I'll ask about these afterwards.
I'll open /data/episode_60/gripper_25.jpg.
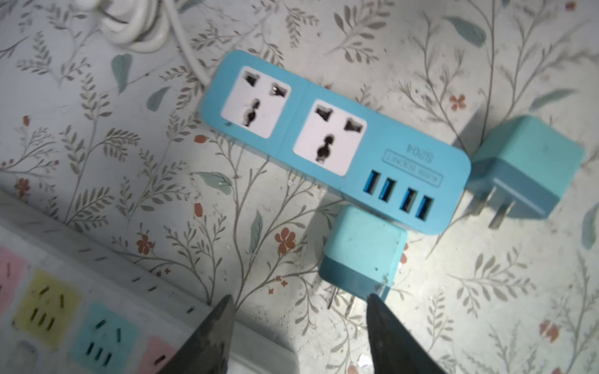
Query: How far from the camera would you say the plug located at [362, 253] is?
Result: Around 0.121 metres.
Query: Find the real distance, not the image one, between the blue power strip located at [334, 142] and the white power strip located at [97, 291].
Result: Around 0.165 metres.
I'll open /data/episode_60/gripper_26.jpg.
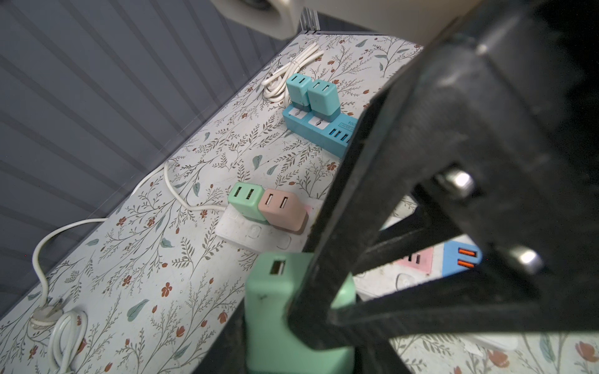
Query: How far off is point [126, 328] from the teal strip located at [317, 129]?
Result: Around 0.359 metres.
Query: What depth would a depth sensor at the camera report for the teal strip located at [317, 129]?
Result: Around 0.319 metres.
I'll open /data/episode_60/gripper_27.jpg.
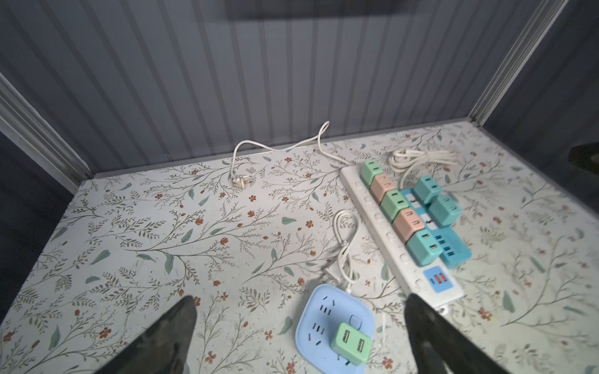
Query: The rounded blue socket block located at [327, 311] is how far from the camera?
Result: Around 0.310 metres.
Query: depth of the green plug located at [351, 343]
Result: Around 0.248 metres.
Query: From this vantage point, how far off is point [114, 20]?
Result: Around 0.367 metres.
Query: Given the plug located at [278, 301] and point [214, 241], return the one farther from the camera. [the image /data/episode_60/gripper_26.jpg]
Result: Point [214, 241].
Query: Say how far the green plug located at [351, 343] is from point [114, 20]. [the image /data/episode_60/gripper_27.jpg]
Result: Around 0.601 metres.
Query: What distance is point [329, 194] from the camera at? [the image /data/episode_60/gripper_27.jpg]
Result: Around 0.488 metres.
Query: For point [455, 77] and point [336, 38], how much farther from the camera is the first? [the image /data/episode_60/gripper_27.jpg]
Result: Around 0.146 metres.
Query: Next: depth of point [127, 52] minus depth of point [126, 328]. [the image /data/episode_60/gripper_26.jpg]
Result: Around 0.107 metres.
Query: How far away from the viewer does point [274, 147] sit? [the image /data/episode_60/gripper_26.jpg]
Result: Around 0.373 metres.
